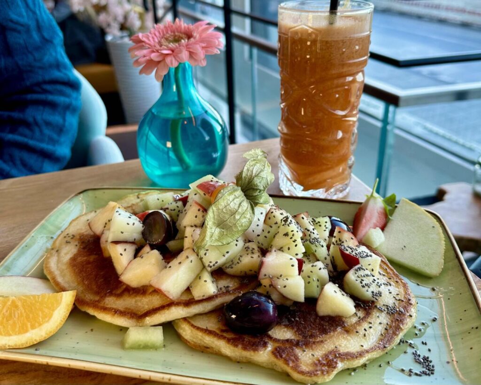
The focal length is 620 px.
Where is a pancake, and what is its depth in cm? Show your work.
Pixel: (116, 295)
Edges: (45, 261), (221, 305)
Size in pixels = √((221 − 45)² + (305 − 261)²) = 181 px
Real size ≈ 10.4 cm
Depth = focal length × real size / size in pixels = 620 × 10.4 / 181 = 35.6 cm
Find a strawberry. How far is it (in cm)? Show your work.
Pixel: (373, 213)
Edges: (355, 236), (391, 194)
Size in pixels = √((391 − 355)² + (236 − 194)²) = 55 px
Real size ≈ 3.7 cm
Depth = focal length × real size / size in pixels = 620 × 3.7 / 55 = 41.7 cm
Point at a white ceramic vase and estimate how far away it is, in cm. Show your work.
Pixel: (131, 80)
Edges: (114, 36), (143, 114)
Size in pixels = √((143 − 114)² + (114 − 36)²) = 83 px
Real size ≈ 15.1 cm
Depth = focal length × real size / size in pixels = 620 × 15.1 / 83 = 112.8 cm
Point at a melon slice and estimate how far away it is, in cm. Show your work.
Pixel: (414, 239)
Edges: (396, 208), (435, 276)
Size in pixels = √((435 − 396)² + (276 − 208)²) = 78 px
Real size ≈ 4.9 cm
Depth = focal length × real size / size in pixels = 620 × 4.9 / 78 = 38.9 cm
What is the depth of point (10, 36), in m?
0.538
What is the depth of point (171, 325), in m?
0.345
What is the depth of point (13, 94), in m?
0.560
